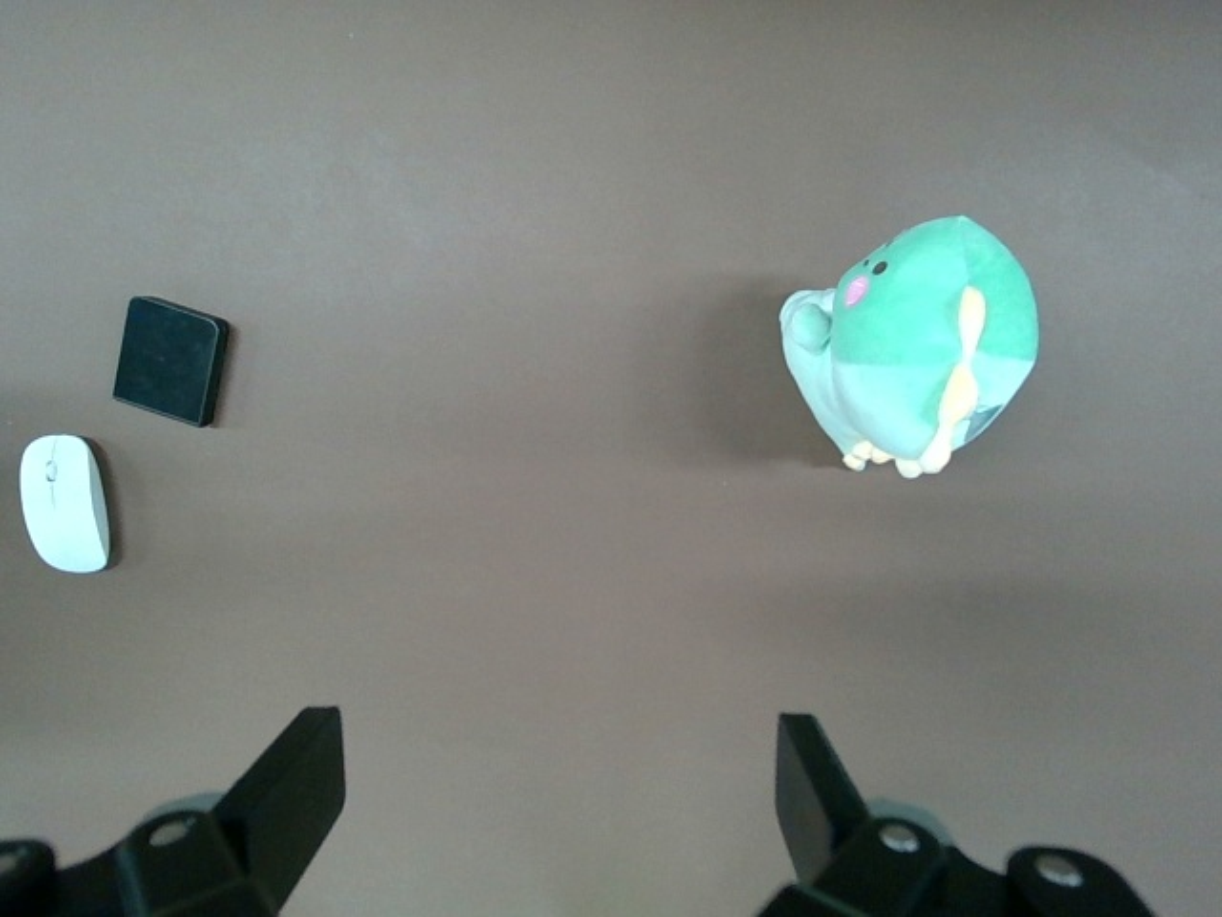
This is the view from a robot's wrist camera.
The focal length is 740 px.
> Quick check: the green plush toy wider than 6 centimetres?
Yes.
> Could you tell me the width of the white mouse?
Roughly 6.4 centimetres.
